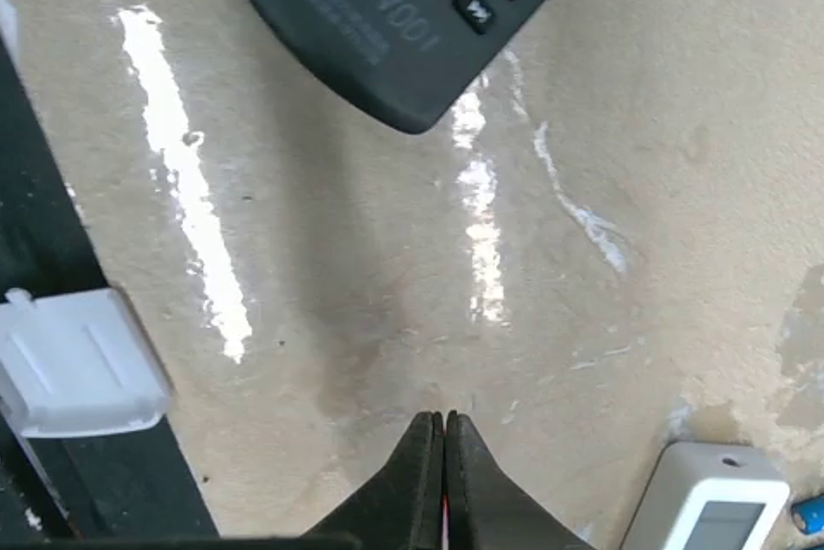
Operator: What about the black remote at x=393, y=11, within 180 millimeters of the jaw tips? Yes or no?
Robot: yes
